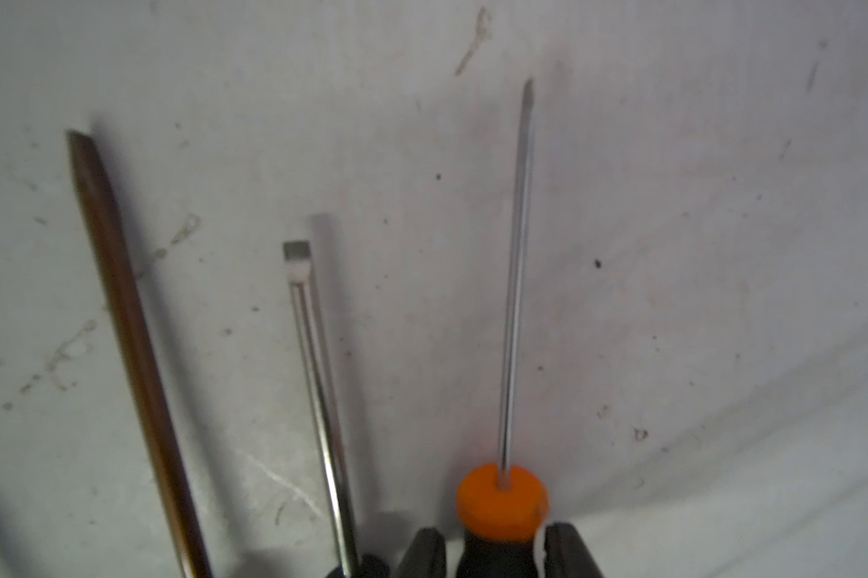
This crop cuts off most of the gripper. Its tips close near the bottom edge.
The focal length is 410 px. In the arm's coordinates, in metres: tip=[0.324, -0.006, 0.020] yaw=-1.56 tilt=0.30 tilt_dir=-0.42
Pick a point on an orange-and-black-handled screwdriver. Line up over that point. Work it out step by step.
Orange-and-black-handled screwdriver: at (497, 514)
Going straight down, the gripper lands at: (496, 550)
Error right in the image ≈ -0.001 m
Error up in the image ≈ 0.013 m
Image right, in the arm's axes = (cos(yaw), sin(yaw)) = (cos(-1.56), sin(-1.56)) = (0.011, -1.000)
Image up, in the arm's axes = (-sin(yaw), cos(yaw)) = (1.000, 0.011)
Move = error right × image right + error up × image up = -0.001 × (0.011, -1.000) + 0.013 × (1.000, 0.011) = (0.013, 0.001) m
Goal = tip + move = (0.324, -0.006) + (0.013, 0.001) = (0.337, -0.005) m
Length of the move = √(0.013² + 0.001²) = 0.013 m
Already lined up (within 0.02 m)? 0.013 < 0.02, so yes
